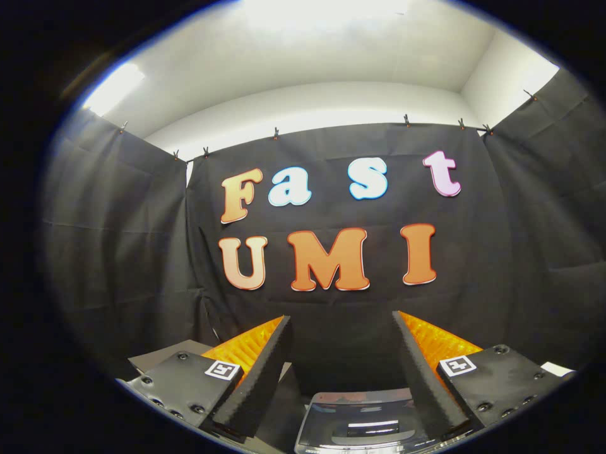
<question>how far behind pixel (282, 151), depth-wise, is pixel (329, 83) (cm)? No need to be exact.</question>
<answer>About 68cm</answer>
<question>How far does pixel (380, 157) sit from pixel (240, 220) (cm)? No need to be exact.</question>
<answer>About 87cm</answer>
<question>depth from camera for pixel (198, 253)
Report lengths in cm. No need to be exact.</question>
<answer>About 121cm</answer>
